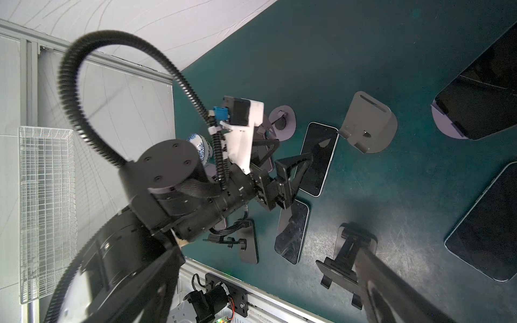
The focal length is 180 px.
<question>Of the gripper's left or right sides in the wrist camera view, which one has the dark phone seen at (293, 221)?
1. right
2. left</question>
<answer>1</answer>
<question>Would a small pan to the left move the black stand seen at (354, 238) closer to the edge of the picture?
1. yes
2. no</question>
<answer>1</answer>
